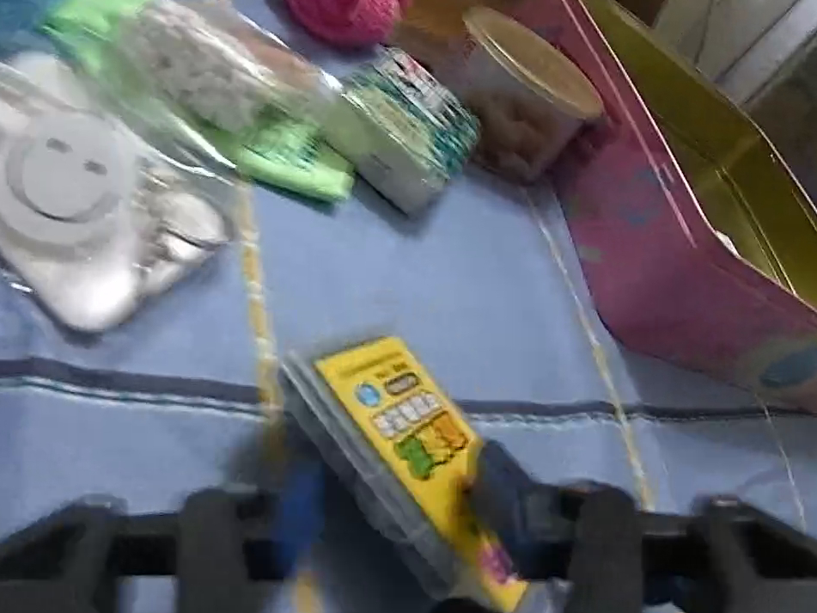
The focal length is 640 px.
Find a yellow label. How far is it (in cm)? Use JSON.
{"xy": [402, 450], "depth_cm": 14.8}
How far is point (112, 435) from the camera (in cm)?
14.0
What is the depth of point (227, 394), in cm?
16.5
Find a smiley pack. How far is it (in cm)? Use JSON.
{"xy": [63, 192], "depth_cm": 15.6}
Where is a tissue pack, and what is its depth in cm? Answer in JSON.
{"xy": [402, 131], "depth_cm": 24.1}
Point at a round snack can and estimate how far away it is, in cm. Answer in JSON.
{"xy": [530, 96], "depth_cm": 29.0}
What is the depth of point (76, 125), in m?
0.166
